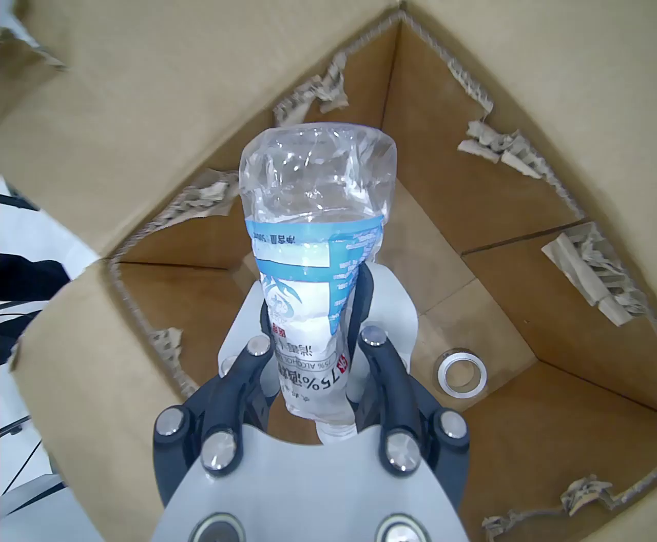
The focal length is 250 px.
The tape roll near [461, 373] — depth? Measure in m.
About 0.270 meters
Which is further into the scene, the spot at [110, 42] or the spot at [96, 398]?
The spot at [96, 398]
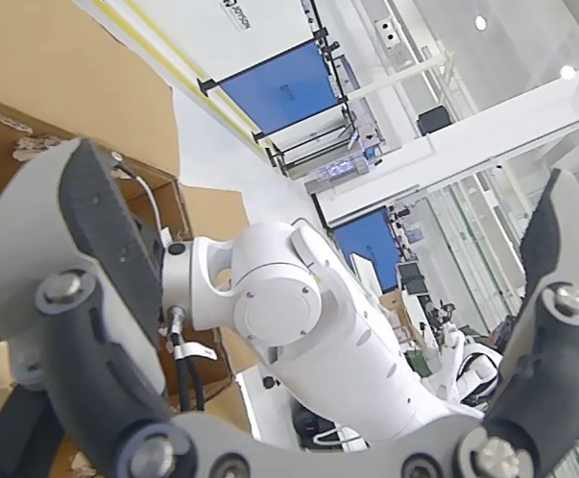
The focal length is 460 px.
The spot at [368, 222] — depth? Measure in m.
About 6.399 meters
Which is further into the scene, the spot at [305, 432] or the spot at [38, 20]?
The spot at [305, 432]
